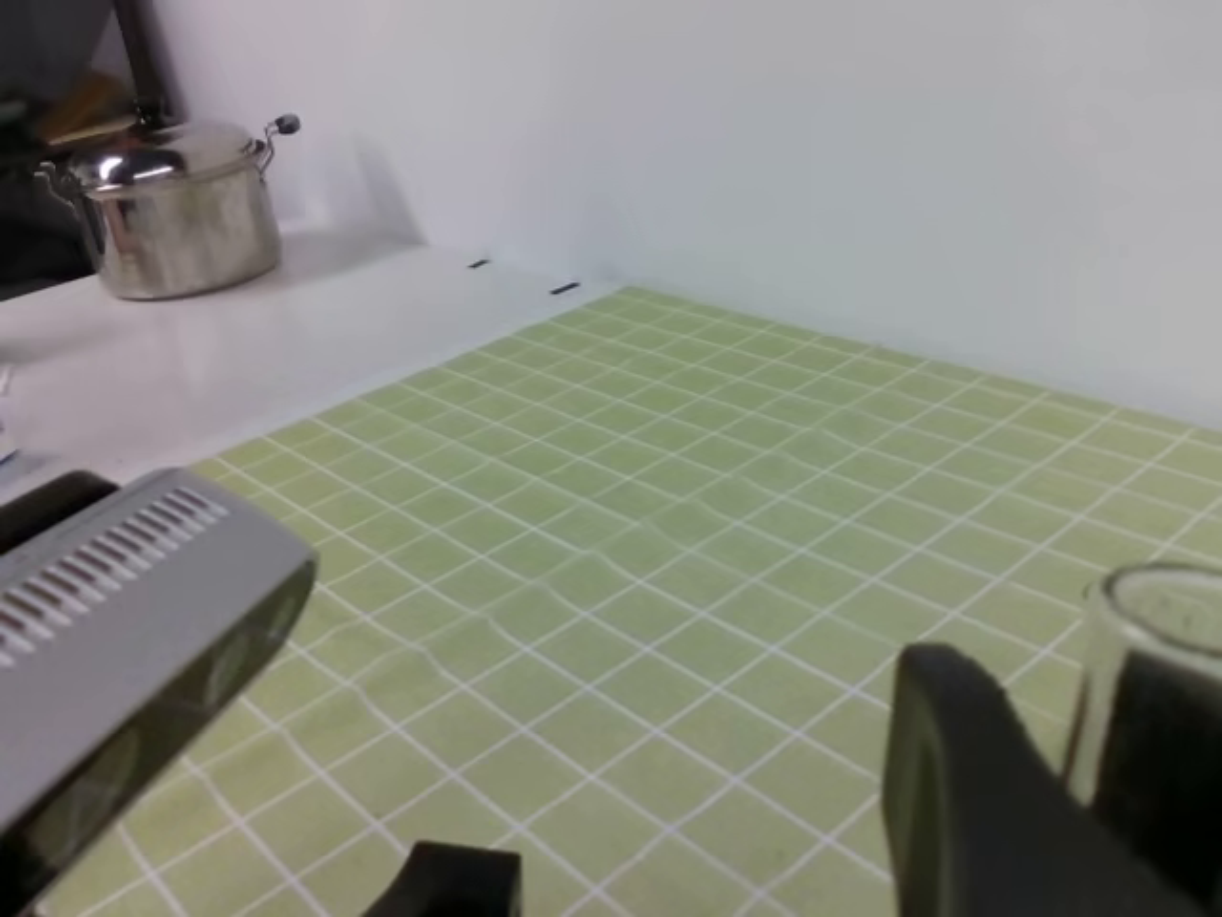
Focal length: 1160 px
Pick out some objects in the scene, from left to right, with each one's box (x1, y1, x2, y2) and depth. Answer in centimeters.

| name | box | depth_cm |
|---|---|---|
| stainless steel pot | [42, 115, 300, 300] | 116.8 |
| green checkered tablecloth | [52, 290, 1222, 917] | 61.4 |

